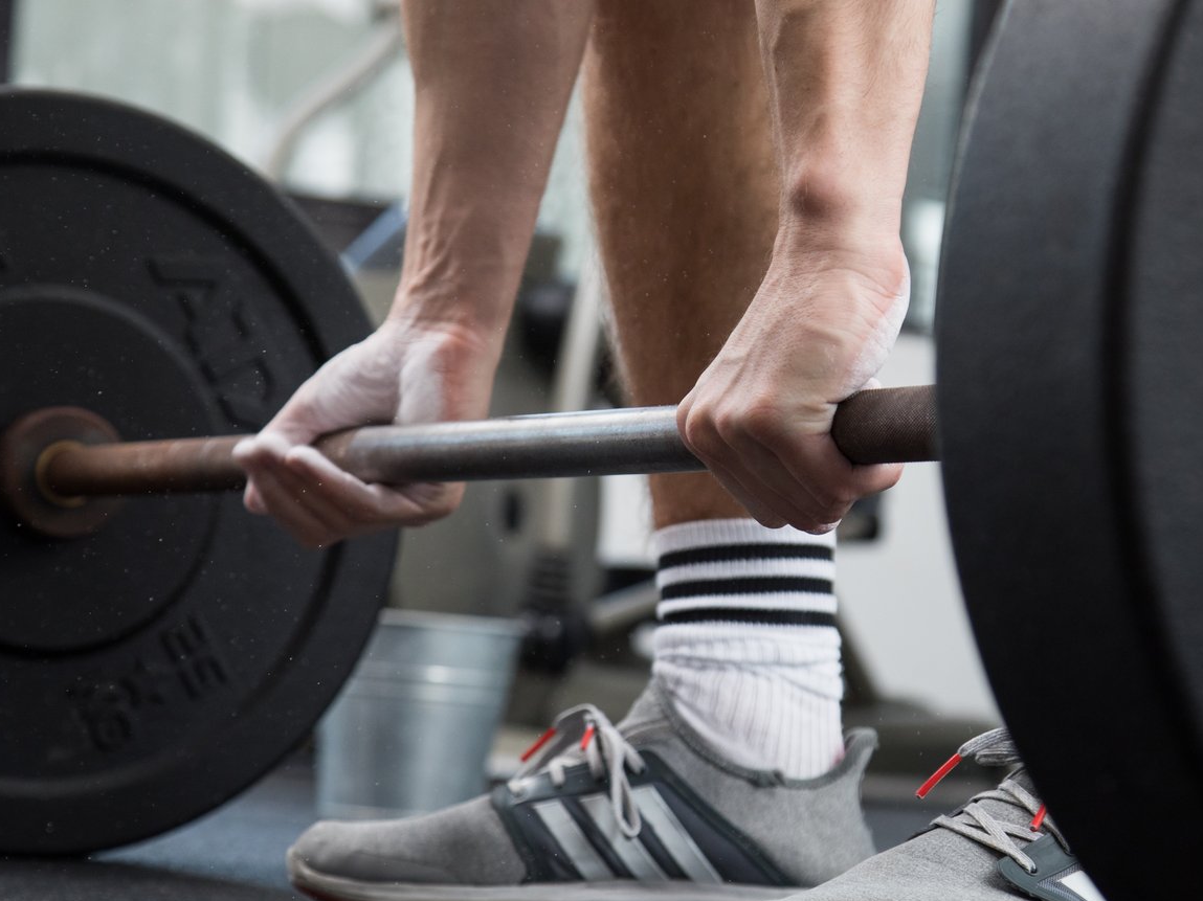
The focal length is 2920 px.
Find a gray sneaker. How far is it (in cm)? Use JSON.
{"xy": [600, 838], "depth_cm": 141.6}
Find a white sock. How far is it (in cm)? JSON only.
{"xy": [752, 642], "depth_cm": 140.3}
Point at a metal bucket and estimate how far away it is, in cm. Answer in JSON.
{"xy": [416, 717], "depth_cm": 201.0}
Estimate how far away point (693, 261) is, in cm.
146.3
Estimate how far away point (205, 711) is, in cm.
161.6
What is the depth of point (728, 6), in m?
1.467
